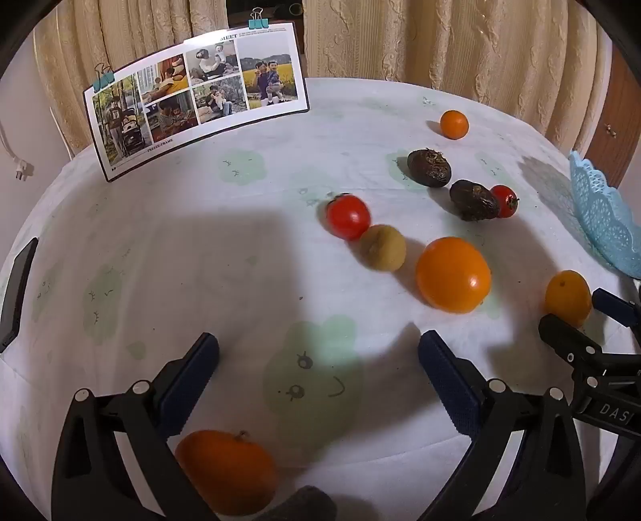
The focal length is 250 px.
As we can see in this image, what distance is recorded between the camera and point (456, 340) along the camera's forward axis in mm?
110

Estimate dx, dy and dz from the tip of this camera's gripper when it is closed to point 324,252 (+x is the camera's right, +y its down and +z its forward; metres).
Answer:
(0.004, -0.042, 0.014)

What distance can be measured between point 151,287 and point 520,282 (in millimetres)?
247

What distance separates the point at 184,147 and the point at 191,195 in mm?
123

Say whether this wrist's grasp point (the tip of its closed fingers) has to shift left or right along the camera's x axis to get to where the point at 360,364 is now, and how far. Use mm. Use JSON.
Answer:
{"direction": "right", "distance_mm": 20}

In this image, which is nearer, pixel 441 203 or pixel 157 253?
pixel 157 253

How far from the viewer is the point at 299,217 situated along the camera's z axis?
0.534 feet

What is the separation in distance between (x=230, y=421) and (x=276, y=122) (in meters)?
0.304

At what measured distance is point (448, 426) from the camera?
0.277 ft

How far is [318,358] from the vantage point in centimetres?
10.8

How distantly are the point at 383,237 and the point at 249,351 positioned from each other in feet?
0.300

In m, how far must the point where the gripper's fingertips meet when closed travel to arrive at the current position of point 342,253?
0.046

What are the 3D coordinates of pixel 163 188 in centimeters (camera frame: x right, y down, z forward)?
(-14.9, -7.4, 19.5)

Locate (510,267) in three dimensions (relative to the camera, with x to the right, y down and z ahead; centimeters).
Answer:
(13.6, 0.2, 13.6)

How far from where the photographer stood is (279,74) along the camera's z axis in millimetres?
247

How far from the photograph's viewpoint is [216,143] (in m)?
0.243

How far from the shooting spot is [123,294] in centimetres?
12.7

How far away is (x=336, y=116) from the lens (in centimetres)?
27.7

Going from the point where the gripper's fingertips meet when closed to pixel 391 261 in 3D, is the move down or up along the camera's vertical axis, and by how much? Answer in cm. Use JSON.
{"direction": "up", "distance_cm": 3.6}

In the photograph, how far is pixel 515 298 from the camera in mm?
121

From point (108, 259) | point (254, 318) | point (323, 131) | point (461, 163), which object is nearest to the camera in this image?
point (254, 318)

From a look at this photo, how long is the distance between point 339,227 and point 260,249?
0.161ft

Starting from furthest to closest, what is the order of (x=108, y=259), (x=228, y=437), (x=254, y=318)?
(x=108, y=259)
(x=254, y=318)
(x=228, y=437)

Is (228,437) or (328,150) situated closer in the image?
(228,437)

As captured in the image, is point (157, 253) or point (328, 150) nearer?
point (157, 253)

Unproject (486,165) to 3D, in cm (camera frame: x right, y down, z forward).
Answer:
(19.2, -11.3, 21.7)

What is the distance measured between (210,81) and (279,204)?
21.5 cm
